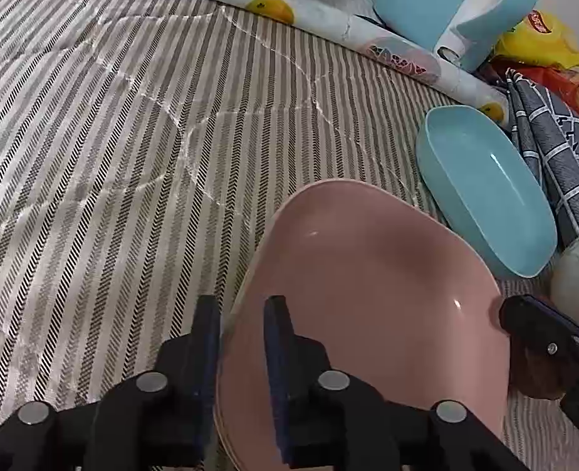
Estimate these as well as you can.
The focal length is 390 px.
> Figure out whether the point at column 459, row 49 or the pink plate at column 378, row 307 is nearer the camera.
the pink plate at column 378, row 307
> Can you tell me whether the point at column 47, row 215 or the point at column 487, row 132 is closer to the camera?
the point at column 47, row 215
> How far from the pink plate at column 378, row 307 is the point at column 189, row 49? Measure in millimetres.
192 mm
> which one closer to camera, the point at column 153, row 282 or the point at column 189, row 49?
the point at column 153, row 282
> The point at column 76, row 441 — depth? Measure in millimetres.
61 mm
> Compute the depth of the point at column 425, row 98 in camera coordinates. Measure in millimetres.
322 mm
